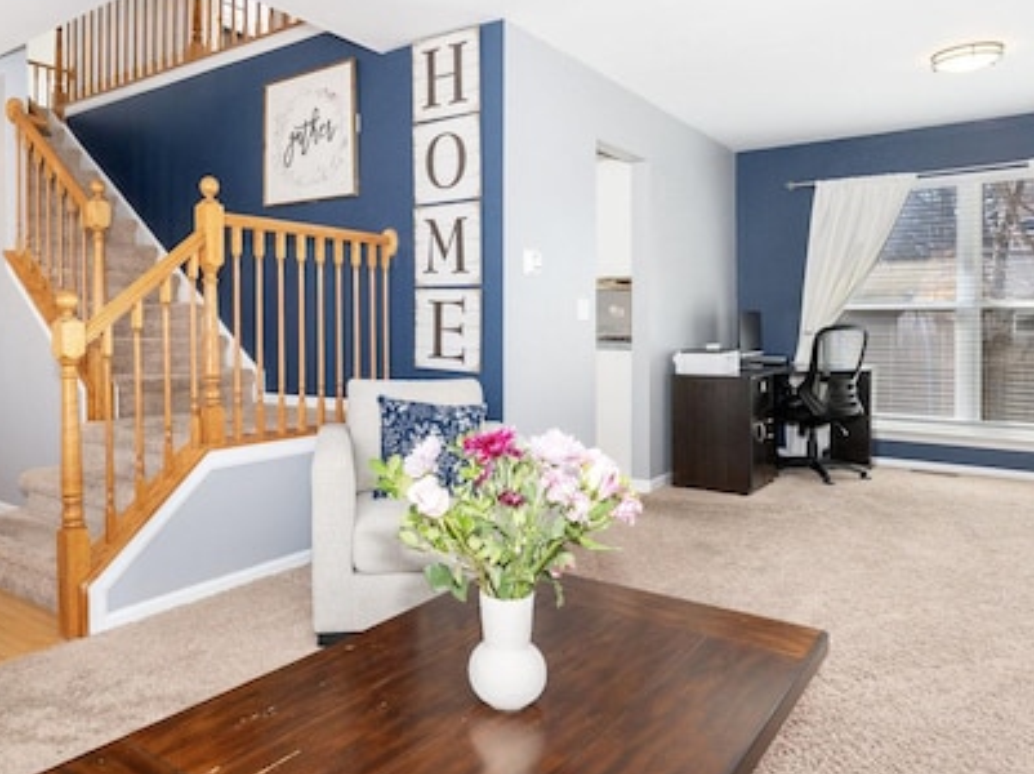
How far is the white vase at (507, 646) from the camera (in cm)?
133.8
